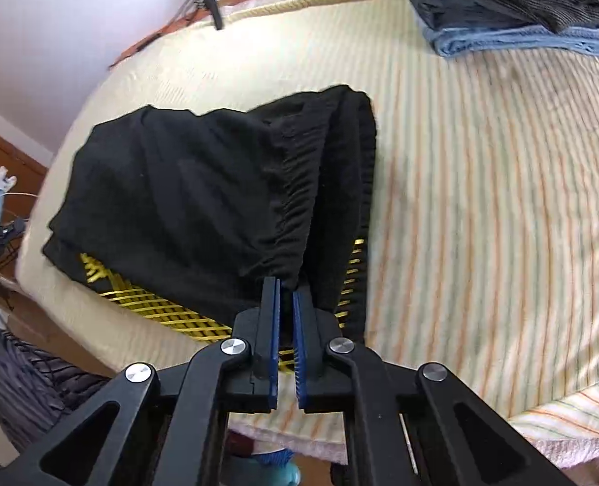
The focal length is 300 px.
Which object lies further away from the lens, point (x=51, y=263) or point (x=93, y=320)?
Point (x=51, y=263).
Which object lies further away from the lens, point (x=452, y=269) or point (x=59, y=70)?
Point (x=59, y=70).
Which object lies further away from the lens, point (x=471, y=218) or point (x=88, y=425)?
Point (x=471, y=218).
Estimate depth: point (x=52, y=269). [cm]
34 cm.
